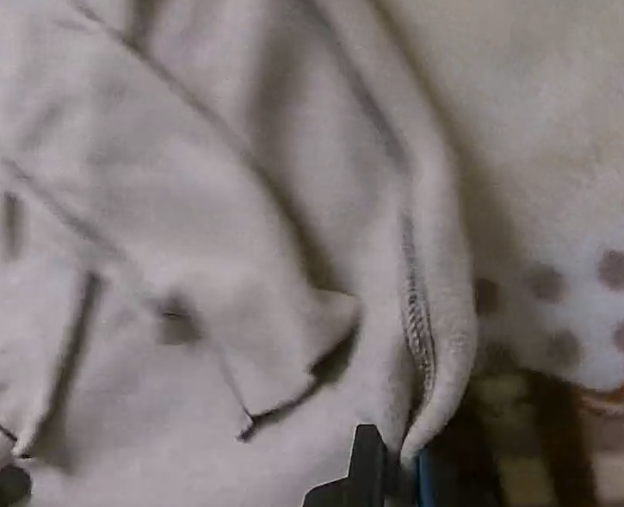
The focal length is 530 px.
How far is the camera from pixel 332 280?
11.4 cm

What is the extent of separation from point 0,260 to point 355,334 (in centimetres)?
16.2

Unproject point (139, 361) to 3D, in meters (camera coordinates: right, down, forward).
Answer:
(-0.052, 0.031, 0.150)

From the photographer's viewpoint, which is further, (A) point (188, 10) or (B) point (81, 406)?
(B) point (81, 406)

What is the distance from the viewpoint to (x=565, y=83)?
8.3cm

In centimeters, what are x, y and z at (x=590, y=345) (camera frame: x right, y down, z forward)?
(5.6, 1.8, 9.6)

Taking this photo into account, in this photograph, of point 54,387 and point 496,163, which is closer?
point 496,163

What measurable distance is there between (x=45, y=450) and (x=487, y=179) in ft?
0.656

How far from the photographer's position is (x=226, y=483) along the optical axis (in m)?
0.136

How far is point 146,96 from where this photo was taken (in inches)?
4.92

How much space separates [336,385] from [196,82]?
3.00 inches

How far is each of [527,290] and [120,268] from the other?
0.346 feet

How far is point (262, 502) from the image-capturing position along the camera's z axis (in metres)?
0.128

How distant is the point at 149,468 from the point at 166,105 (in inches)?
4.37

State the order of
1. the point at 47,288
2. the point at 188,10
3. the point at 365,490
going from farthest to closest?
the point at 47,288
the point at 188,10
the point at 365,490

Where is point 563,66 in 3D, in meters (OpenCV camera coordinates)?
(0.043, -0.034, 0.082)

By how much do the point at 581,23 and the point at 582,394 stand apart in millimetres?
75

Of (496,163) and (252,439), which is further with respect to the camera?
(252,439)

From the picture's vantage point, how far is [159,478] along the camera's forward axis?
0.154m

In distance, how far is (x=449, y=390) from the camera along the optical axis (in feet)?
0.303

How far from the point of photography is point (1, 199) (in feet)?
0.605

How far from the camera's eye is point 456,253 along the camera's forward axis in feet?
0.305

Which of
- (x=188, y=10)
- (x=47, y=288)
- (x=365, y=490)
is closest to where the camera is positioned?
(x=365, y=490)
